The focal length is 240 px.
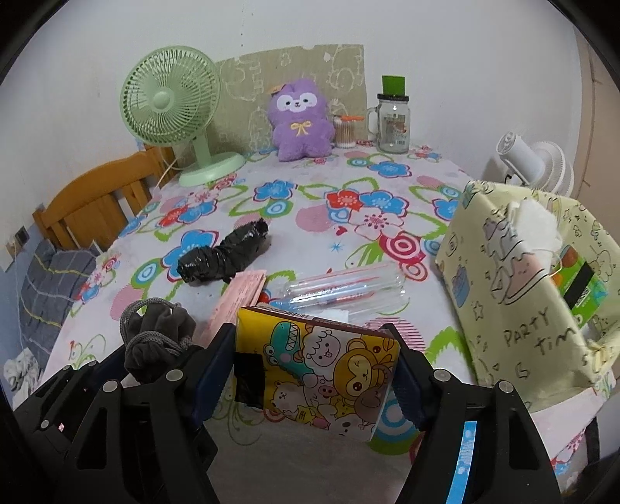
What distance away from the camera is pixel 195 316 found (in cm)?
20.7

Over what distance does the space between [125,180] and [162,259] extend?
55.8 centimetres

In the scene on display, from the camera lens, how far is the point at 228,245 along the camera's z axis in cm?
23.4

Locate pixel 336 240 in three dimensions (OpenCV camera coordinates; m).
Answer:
(0.032, -0.029, 0.267)

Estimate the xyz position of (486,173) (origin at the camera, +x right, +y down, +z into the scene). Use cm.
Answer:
(63.9, -33.1, 62.8)

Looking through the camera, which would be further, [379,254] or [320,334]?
[379,254]

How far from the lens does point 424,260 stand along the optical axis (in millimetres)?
228

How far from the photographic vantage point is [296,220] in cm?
30.4

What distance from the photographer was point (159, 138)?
1.184 ft

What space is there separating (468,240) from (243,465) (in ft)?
0.728

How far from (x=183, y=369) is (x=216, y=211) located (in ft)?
1.065

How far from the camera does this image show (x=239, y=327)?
0.344ft

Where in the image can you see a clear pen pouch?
[348,287]

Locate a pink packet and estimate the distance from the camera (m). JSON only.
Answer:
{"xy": [240, 296], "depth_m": 0.199}

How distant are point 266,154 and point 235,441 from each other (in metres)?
0.595

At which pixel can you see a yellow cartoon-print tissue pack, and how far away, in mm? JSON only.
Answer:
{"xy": [318, 368], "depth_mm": 91}

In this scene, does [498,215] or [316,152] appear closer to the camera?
[498,215]

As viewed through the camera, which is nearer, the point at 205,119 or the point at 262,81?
the point at 205,119

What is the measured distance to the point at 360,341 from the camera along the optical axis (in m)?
0.090

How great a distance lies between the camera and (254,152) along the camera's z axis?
591 mm
